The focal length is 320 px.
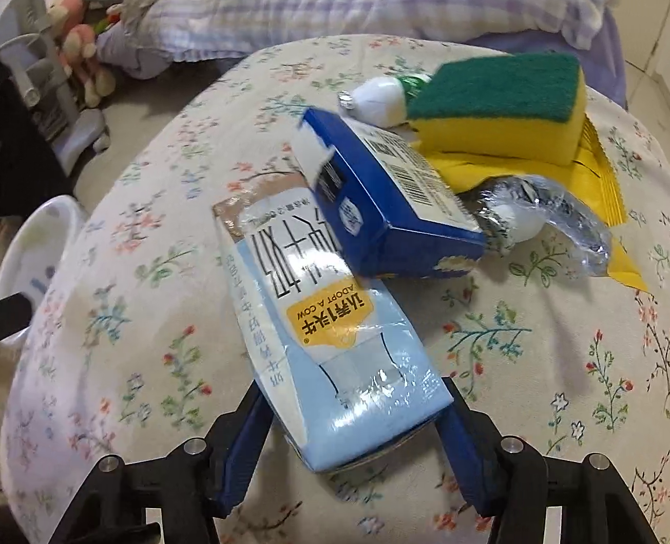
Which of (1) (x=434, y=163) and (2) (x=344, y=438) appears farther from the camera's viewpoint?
(1) (x=434, y=163)

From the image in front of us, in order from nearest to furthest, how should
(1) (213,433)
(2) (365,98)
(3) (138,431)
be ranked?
(1) (213,433) → (3) (138,431) → (2) (365,98)

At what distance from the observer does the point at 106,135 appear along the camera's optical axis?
2.861 ft

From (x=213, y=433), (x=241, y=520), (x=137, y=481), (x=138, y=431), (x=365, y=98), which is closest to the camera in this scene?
(x=137, y=481)

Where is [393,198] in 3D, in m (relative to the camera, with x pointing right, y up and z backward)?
(0.019, 0.024, -0.102)

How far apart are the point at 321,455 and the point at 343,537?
0.058 meters

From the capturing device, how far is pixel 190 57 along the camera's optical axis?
0.591 meters

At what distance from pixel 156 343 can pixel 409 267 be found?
0.134m

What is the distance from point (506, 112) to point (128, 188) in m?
0.273

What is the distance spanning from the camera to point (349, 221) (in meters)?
0.107

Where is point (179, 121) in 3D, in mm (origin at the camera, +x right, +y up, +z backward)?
(-154, 152, -263)

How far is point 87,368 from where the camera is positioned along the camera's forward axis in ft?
0.481

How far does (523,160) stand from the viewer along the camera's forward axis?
11.7 centimetres

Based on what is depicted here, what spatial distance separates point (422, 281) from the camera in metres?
0.146

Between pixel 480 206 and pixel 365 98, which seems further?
pixel 365 98

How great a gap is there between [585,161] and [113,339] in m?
0.269

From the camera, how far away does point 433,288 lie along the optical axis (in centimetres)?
14.4

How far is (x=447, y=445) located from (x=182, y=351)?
0.129m

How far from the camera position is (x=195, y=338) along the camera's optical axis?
14.6cm

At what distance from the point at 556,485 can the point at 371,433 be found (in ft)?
0.184

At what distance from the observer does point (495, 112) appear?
108mm

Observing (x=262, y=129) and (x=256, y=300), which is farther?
(x=262, y=129)

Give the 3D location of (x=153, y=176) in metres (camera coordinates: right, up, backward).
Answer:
(-0.147, 0.081, -0.220)
